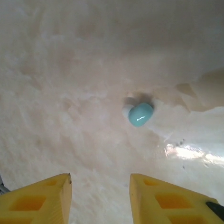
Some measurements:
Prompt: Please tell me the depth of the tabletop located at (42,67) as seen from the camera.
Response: 228 millimeters

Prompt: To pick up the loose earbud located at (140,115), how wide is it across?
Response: 20 millimeters

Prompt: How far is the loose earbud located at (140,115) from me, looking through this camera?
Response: 146 millimeters

